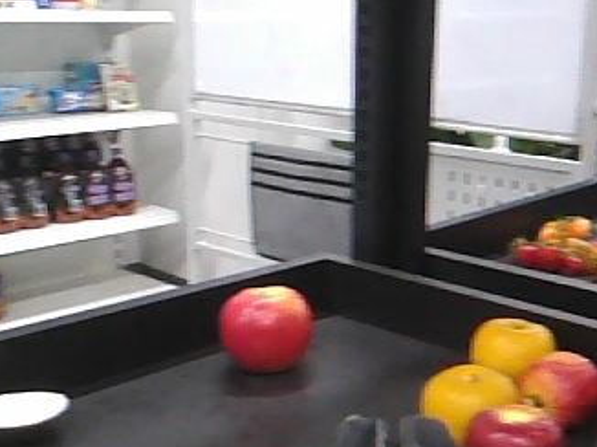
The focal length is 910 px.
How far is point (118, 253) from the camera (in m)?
3.072
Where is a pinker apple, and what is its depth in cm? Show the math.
Location: (268, 323)
Opposite edges: (220, 329), (312, 329)
Apparent size = 312 - 220 = 92 px
Actual size ~ 9.1 cm
Depth = focal length * actual size / apparent size = 910 * 9.1 / 92 = 90.0 cm
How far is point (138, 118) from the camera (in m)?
2.658
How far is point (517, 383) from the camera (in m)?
0.852
